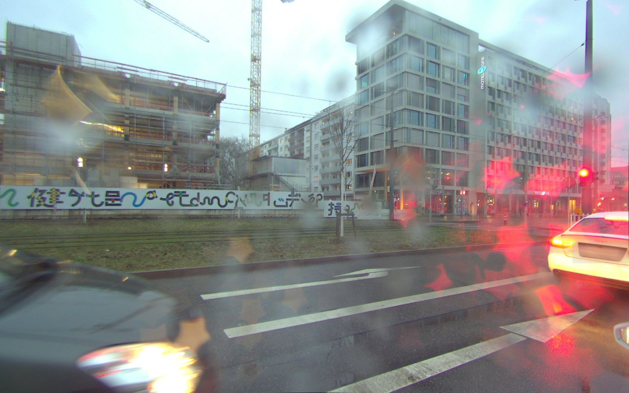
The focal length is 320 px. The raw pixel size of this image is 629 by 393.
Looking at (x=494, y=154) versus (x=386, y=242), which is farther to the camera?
(x=494, y=154)

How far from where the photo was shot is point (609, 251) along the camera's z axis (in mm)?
5003

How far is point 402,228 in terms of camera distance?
722 inches

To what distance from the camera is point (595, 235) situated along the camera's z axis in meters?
5.20

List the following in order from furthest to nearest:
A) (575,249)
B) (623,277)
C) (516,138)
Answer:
(516,138), (575,249), (623,277)

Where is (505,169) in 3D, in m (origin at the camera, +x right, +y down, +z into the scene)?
(38.91, -5.89, 66.79)

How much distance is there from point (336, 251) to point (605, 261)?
5310 millimetres

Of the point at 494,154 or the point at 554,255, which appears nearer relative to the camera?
the point at 554,255

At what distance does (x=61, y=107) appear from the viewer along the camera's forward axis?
35.7 meters

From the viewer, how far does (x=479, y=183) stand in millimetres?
63488

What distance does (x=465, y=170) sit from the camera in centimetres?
6405

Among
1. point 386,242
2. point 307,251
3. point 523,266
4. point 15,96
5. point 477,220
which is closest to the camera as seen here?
point 523,266

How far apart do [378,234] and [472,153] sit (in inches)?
2314

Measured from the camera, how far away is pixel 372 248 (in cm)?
905

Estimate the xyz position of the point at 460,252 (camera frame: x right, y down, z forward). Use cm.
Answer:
(419, 150, 939)

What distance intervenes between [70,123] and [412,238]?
40.8 metres

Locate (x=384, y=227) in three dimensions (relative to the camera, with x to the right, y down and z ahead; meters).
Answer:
(3.95, 1.61, 19.00)

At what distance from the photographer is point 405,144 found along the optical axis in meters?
55.7

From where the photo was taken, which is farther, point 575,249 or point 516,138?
point 516,138

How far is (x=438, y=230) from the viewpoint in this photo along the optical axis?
16.1m

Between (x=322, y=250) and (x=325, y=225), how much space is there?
437 inches

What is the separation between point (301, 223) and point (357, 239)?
9.87 meters

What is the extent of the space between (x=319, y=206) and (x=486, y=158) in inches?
1633
